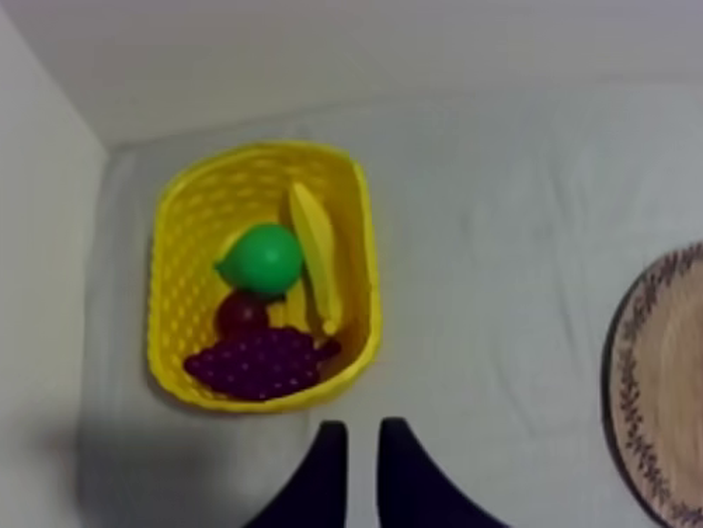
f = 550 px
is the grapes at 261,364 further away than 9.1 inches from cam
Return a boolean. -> true
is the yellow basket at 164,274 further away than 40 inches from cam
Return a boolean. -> false
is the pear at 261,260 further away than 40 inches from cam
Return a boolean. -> false
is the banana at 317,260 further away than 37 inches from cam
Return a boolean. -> false
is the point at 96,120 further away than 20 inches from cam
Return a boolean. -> true
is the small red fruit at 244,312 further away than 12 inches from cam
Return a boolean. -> true
